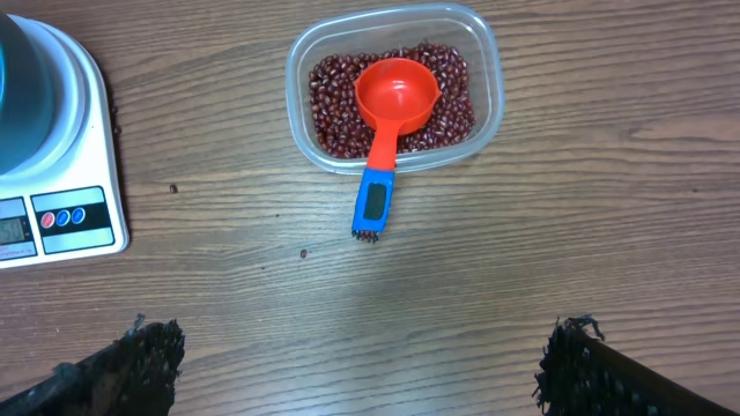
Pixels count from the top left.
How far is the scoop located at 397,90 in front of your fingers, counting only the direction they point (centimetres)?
About 25.4 cm.
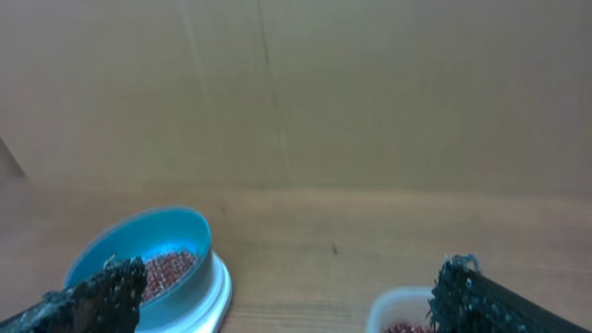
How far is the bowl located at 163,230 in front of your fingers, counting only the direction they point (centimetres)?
About 28.4 cm.
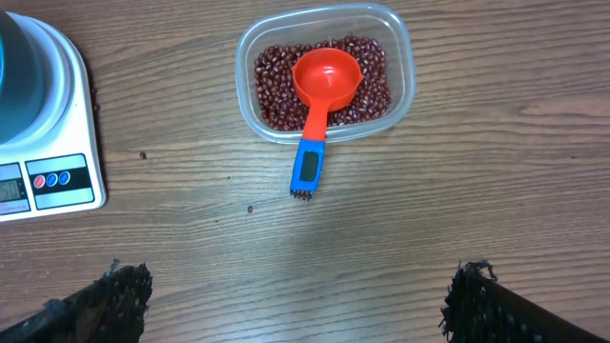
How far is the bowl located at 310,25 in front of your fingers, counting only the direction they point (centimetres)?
About 24.7 cm.
